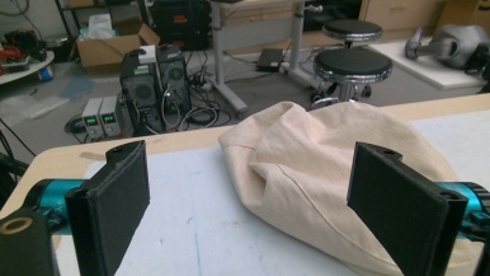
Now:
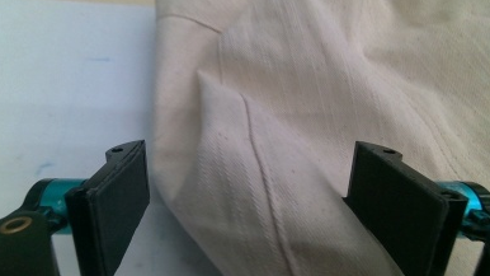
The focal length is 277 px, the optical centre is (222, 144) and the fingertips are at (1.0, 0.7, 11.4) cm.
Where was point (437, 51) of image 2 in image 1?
[346, 135]
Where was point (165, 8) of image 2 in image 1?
[226, 143]
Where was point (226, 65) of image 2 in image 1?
[261, 158]
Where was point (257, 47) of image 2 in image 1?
[272, 148]
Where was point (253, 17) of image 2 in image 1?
[267, 138]
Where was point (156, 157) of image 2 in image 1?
[244, 199]
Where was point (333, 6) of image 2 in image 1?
[297, 127]
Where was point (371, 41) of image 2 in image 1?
[318, 137]
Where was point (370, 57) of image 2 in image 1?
[320, 143]
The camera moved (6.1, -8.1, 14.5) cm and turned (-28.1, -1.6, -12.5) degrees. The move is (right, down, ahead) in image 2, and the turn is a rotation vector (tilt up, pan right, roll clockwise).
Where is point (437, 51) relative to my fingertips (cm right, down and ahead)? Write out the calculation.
Same point in image 1: (346, 135)
Lens distortion: small
Without the rotation = (346, 135) rotated by (28.1, 1.6, 12.5) degrees = (387, 19)
Parallax in x = 387 - 437 = -50 px
Pixels from centre = 387 - 222 = 165 px
Depth = (focal length * move right - pixels from centre * move ahead) / parallax = (277 * 6.1 - 165 * 14.5) / (-50) = (1689.7 - 2392.5) / (-50) = -702.8 / (-50) = 14.1 cm
Right of the camera: about 11.1 cm
Down from the camera: about -4.8 cm
Offset = (right, down, depth) - fingertips = (11.1, -4.8, 14.1) - (1.0, 0.7, 11.4) = (10.1, -5.5, 2.7) cm
Would closing now pinch that exact spot? no
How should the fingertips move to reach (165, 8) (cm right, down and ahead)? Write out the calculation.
Same point in image 1: (226, 143)
Lens distortion: small
Without the rotation = (226, 143) rotated by (28.1, 1.6, 12.5) degrees = (251, -2)
Parallax in x = 251 - 165 = 86 px
Pixels from centre = 251 - 222 = 29 px
Depth = (focal length * move right - pixels from centre * move ahead) / parallax = (277 * 6.1 - 29 * 14.5) / 86 = (1689.7 - 420.5) / 86 = 1269.2 / 86 = 14.8 cm
Right of the camera = (x - centre x) * depth / focal length = (165 - 222) * 14.8 / 277 = -3.0 cm
Down from the camera = (y - centre y) * depth / focal length = (8 - 144) * 14.8 / 277 = -7.3 cm
Offset = (right, down, depth) - fingertips = (-3.0, -7.3, 14.8) - (1.0, 0.7, 11.4) = (-4.0, -8.0, 3.4) cm
Would closing now pinch that exact spot? no
